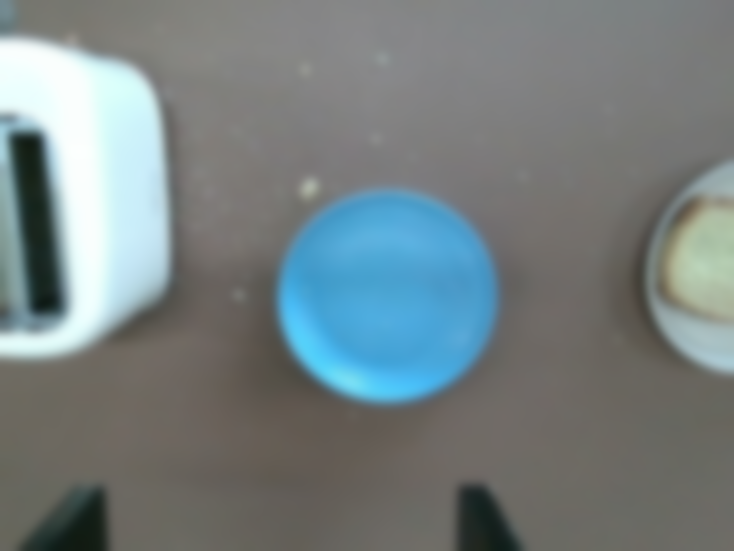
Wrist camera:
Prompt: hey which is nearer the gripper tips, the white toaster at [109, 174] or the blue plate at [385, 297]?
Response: the white toaster

